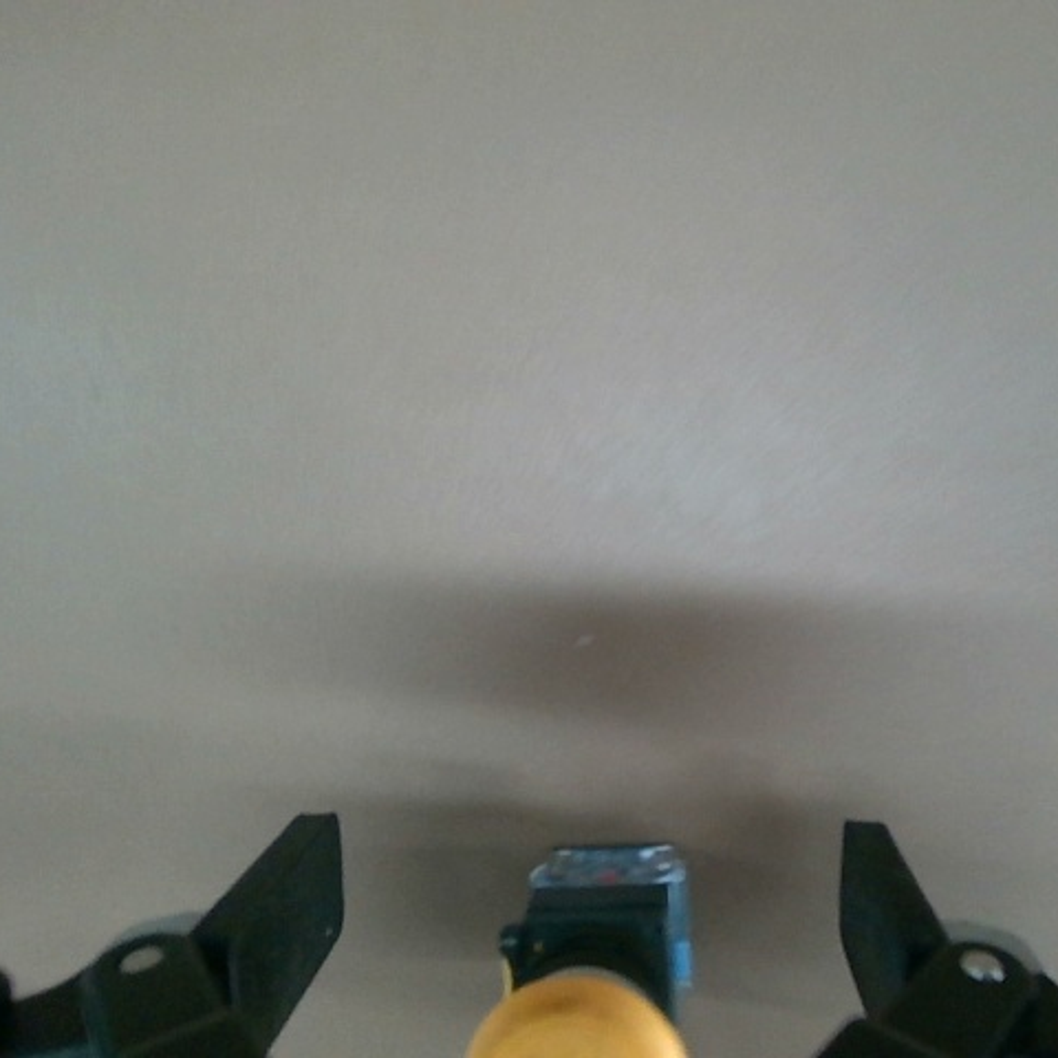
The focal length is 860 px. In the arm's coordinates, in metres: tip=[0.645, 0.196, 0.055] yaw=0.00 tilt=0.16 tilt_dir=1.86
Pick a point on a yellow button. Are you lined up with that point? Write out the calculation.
Yellow button: at (580, 1023)
Where the gripper would land: (622, 771)
Error right in the picture: about -0.002 m
Error up in the picture: about -0.026 m
Picture right, in the arm's axes = (cos(yaw), sin(yaw)) = (cos(0.00), sin(0.00)) = (1.000, 0.000)
Picture up, in the arm's axes = (-sin(yaw), cos(yaw)) = (0.000, 1.000)
Move = error right * picture right + error up * picture up = -0.002 * (1.000, 0.000) + (-0.026) * (0.000, 1.000) = (-0.002, -0.026) m
New position = tip + move = (0.645, 0.196) + (-0.002, -0.026) = (0.643, 0.170) m
Distance to move = sqrt((-0.002)^2 + (-0.026)^2) = 0.026 m
Lined up (within 0.02 m)? 0.026 >= 0.02, so no
